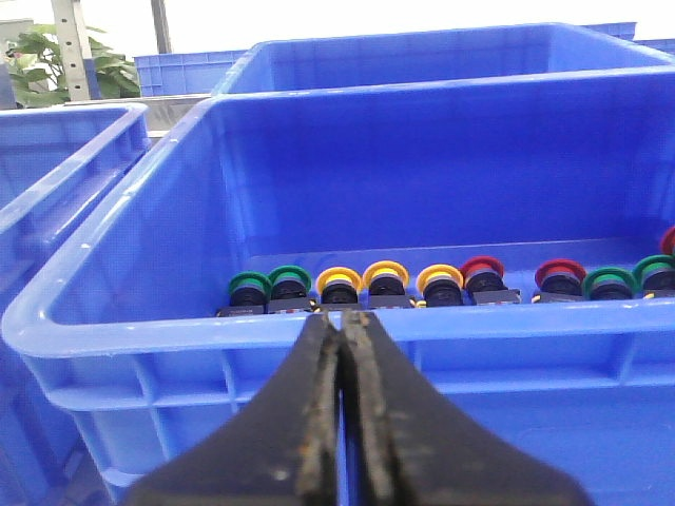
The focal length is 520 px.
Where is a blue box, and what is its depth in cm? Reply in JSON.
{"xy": [477, 53], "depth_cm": 73.2}
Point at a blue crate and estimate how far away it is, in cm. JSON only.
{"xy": [61, 141], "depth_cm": 46.1}
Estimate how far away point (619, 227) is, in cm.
50.4
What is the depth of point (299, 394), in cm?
8.3
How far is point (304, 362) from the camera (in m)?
0.096
